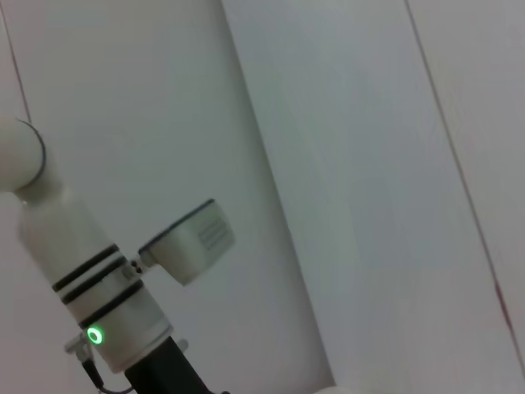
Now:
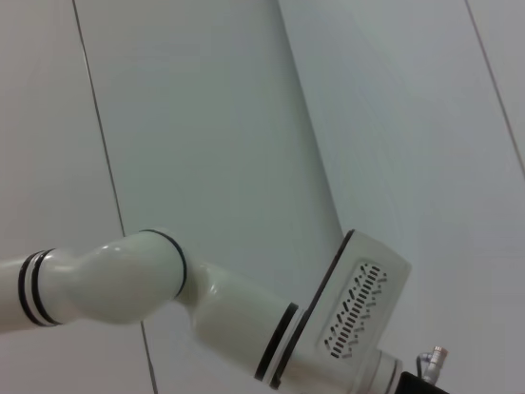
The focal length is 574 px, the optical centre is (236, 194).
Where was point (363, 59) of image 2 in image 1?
[293, 22]
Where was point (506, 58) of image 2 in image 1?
[428, 21]
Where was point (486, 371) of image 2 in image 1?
[414, 329]
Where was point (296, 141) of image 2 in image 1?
[230, 107]
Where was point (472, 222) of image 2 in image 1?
[399, 185]
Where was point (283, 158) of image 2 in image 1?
[218, 125]
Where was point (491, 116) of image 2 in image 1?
[415, 80]
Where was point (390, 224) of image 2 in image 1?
[323, 189]
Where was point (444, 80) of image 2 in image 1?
[370, 43]
